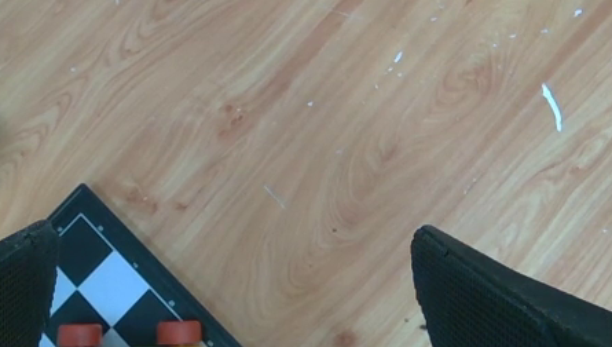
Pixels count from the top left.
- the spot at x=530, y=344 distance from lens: 0.096 m.
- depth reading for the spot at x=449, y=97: 0.420 m.
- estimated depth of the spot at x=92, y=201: 0.392 m.
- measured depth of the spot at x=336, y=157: 0.413 m.
